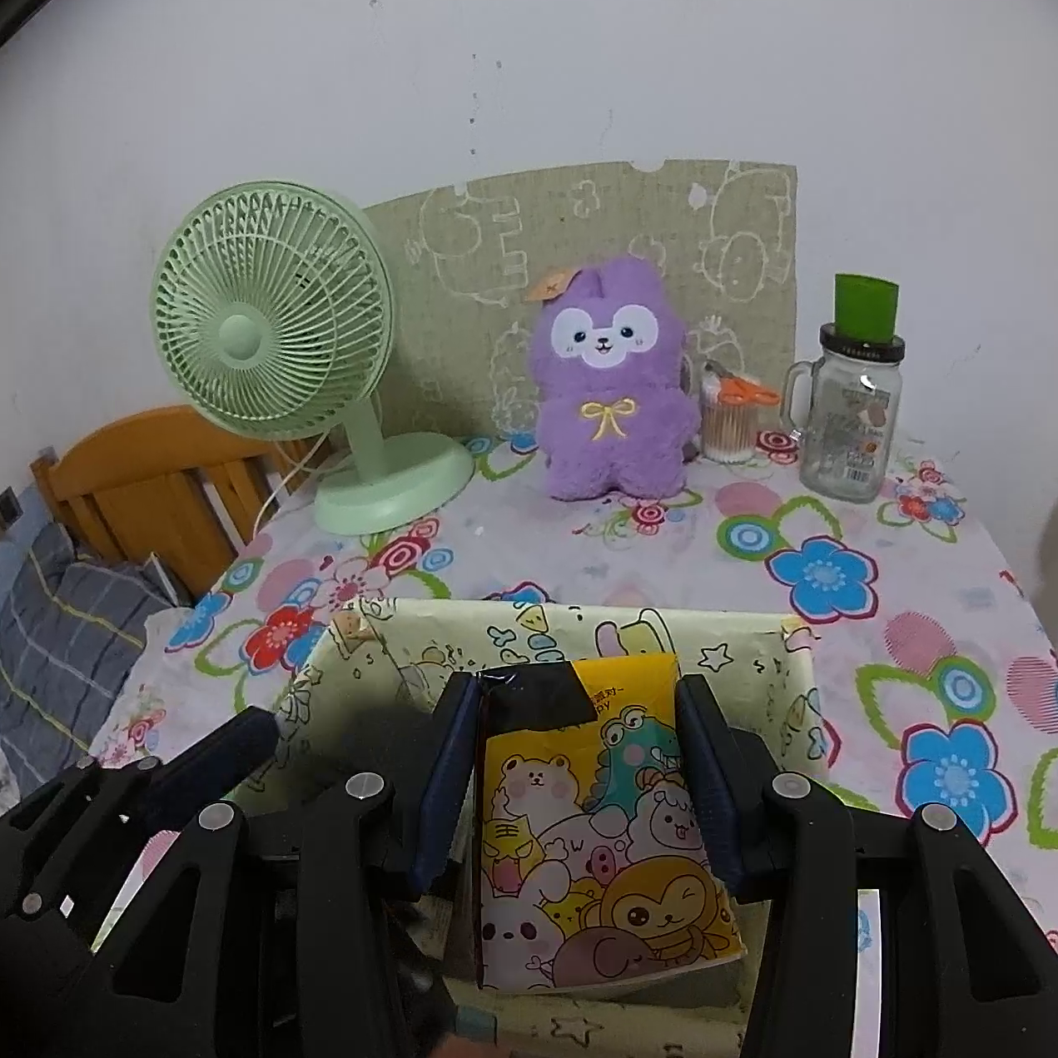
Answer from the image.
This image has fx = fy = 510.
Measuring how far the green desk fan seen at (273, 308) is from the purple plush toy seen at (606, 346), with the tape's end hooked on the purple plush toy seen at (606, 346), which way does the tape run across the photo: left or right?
left
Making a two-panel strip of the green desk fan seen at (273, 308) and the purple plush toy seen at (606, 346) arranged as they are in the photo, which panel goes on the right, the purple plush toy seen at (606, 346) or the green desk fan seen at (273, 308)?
the purple plush toy
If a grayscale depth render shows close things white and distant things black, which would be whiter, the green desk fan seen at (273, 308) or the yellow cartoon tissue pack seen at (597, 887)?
the yellow cartoon tissue pack
